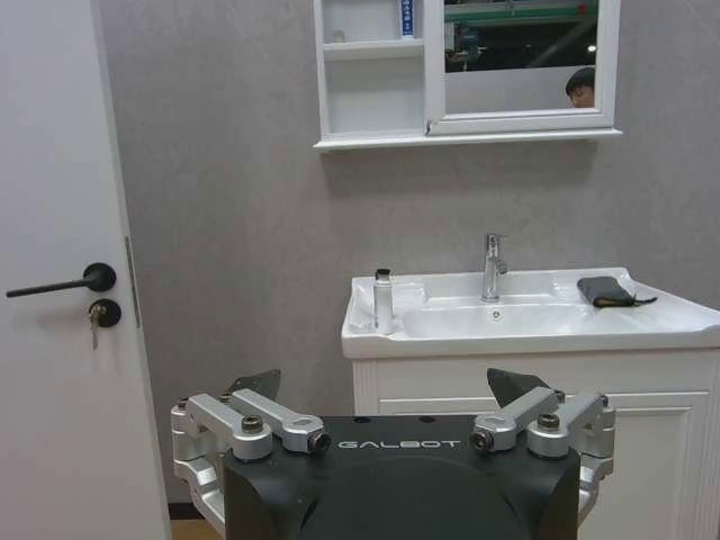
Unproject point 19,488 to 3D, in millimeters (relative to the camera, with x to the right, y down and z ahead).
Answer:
(-644, 402, 835)

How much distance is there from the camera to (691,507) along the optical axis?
976mm

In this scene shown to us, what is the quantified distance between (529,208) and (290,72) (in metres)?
0.793

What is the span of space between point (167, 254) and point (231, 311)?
25.8 centimetres

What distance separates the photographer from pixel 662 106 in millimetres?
1249

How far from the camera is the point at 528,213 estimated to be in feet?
4.298

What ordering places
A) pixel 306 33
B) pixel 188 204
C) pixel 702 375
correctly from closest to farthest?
pixel 702 375 < pixel 306 33 < pixel 188 204

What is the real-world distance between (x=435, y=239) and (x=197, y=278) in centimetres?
73.7

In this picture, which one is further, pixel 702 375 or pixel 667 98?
pixel 667 98

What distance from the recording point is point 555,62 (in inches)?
45.42

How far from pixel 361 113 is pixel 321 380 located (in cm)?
82.5

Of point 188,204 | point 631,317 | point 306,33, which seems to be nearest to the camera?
point 631,317

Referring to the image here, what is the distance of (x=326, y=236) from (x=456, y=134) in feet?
1.533

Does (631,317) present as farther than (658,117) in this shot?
No

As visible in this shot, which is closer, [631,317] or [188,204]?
[631,317]

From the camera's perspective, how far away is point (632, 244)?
4.339 ft

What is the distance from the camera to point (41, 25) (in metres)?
0.721

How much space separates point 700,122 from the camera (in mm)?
1256

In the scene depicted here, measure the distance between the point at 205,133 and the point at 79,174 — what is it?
22.88 inches

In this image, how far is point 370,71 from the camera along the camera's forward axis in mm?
1243

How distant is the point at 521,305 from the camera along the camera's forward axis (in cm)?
123.9

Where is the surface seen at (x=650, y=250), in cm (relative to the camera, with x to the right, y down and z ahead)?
(87.2, -7.7, 132.5)

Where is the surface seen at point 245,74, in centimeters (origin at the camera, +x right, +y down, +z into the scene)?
(-32.7, -57.3, 125.9)
